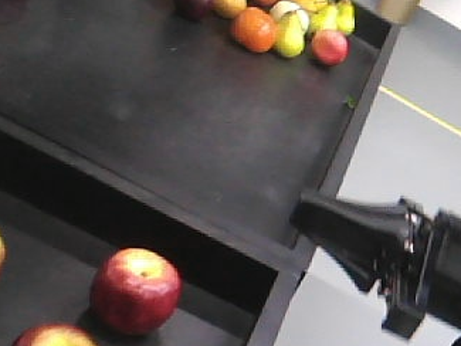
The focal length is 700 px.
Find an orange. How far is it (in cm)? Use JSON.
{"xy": [253, 27], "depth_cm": 143.4}
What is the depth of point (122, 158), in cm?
93.7
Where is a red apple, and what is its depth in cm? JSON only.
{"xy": [136, 287], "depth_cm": 64.7}
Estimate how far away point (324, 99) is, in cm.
140.1
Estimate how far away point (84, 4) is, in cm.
128.9
